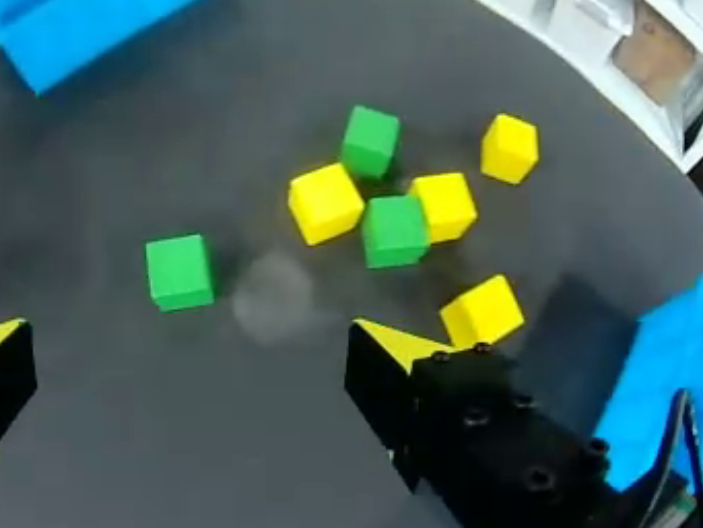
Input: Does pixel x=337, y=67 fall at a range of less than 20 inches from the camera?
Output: Yes
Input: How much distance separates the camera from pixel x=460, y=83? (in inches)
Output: About 12.5 inches
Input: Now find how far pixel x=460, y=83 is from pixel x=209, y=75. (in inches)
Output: About 7.7 inches
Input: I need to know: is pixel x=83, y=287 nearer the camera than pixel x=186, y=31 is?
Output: Yes
